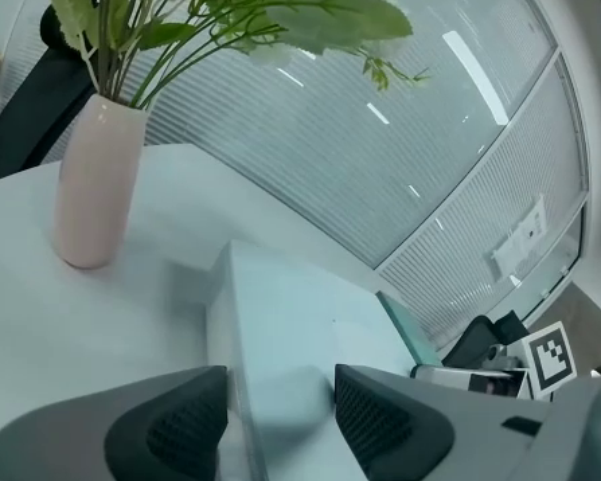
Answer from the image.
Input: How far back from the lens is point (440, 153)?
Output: 0.706 metres
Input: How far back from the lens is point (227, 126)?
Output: 0.617 metres
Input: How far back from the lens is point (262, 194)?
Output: 0.637 metres
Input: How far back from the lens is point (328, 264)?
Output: 0.538 metres
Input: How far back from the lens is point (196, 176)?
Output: 0.422 metres
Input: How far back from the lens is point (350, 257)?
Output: 0.769 metres
